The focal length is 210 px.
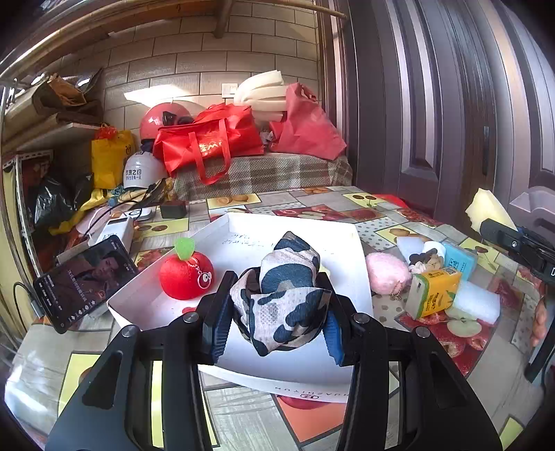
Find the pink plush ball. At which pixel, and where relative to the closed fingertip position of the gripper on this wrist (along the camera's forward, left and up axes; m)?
(385, 274), offset (0.102, -0.136, -0.023)

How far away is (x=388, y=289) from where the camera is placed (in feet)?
0.755

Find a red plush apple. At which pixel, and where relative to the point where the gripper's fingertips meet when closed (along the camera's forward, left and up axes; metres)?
(186,278), offset (0.092, 0.100, -0.022)

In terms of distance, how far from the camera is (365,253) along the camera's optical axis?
1.173 feet

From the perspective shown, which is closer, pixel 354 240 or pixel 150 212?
pixel 354 240

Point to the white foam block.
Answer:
(477, 302)

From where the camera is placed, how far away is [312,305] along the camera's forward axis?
78mm

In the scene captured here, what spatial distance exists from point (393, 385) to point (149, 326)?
0.253 m

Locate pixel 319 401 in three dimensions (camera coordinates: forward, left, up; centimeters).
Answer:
(12.6, -3.6, -13.9)

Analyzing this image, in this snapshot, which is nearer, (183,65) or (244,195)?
(244,195)

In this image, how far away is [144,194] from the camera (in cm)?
72.6

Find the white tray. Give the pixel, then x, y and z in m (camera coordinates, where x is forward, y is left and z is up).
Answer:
(343, 264), at (0.318, -0.108, -0.057)

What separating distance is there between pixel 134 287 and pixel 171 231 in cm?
25.6

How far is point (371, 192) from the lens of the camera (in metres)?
0.965

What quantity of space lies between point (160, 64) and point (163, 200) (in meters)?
0.762

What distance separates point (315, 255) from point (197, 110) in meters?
0.968

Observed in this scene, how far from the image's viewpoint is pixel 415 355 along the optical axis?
53 mm

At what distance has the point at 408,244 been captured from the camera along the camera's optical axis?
338 mm

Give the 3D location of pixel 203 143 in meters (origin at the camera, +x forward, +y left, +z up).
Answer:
(0.697, 0.257, 0.303)

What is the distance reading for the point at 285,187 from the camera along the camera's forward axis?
2.822ft

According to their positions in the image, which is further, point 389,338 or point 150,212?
point 150,212
